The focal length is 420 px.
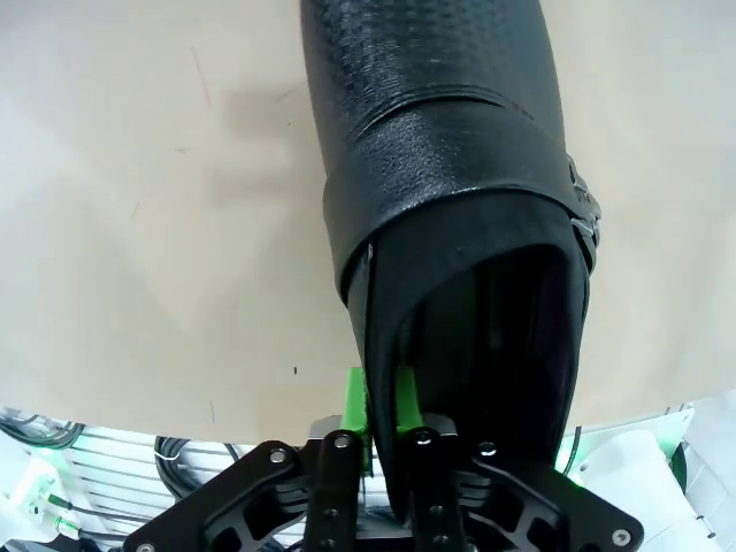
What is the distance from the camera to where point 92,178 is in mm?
159

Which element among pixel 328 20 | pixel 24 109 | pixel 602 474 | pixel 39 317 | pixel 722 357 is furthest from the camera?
pixel 602 474

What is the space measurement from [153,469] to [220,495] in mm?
422

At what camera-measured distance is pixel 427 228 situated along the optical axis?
0.085m

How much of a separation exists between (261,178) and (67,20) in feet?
0.427

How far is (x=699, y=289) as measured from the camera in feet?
0.633

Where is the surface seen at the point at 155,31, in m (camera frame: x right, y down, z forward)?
(-0.089, -0.104, 0.138)

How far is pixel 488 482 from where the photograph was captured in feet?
0.307

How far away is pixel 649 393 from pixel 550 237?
0.214 metres

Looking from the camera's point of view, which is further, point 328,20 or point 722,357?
point 722,357

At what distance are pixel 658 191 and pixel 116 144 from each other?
259 mm

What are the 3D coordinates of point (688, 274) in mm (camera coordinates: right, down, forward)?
(185, -2, 189)

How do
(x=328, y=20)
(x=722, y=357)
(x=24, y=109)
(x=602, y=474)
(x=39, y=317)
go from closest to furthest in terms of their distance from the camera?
1. (x=328, y=20)
2. (x=24, y=109)
3. (x=39, y=317)
4. (x=722, y=357)
5. (x=602, y=474)

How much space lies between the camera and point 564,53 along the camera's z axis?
148mm

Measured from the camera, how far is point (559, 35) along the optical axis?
14.5 centimetres

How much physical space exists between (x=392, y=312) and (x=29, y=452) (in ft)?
1.879

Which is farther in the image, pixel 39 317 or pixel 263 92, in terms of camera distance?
pixel 39 317

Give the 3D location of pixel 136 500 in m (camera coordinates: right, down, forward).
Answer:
(-0.301, 0.291, 0.432)

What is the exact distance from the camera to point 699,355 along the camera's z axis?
0.211 meters

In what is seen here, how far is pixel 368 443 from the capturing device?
11.2cm

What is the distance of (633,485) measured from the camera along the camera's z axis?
35.4cm

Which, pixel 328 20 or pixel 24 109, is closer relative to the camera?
pixel 328 20
